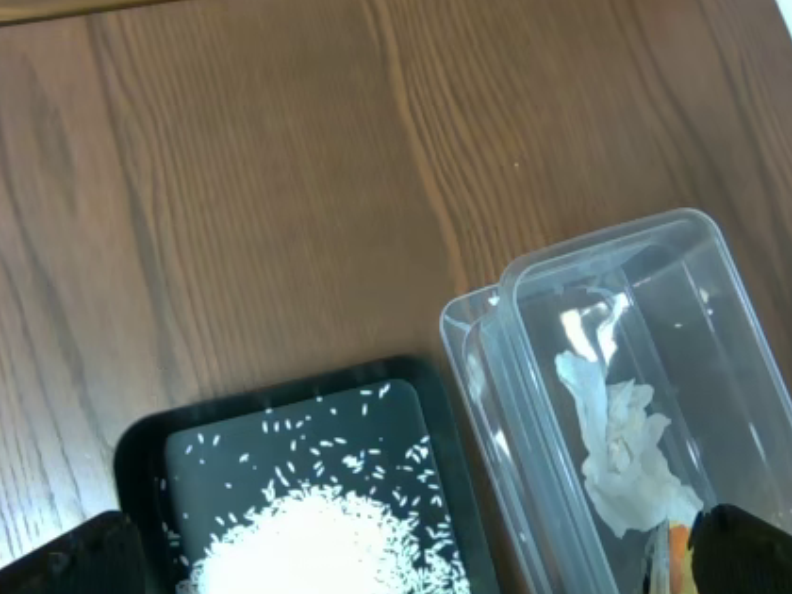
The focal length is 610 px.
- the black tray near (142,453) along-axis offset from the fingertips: 22.0 centimetres
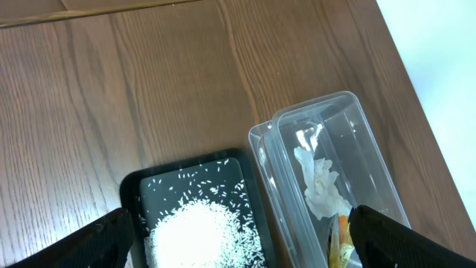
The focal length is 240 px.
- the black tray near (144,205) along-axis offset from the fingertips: 20.4 centimetres
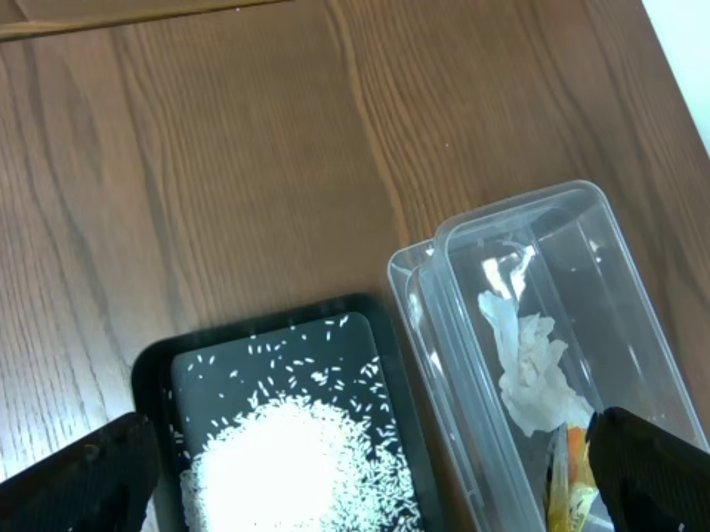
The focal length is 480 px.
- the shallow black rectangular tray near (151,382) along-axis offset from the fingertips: 21.3 centimetres
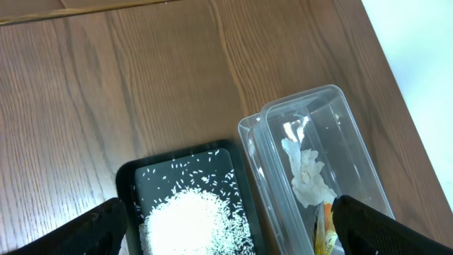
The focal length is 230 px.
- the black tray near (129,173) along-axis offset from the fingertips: 22.3 centimetres
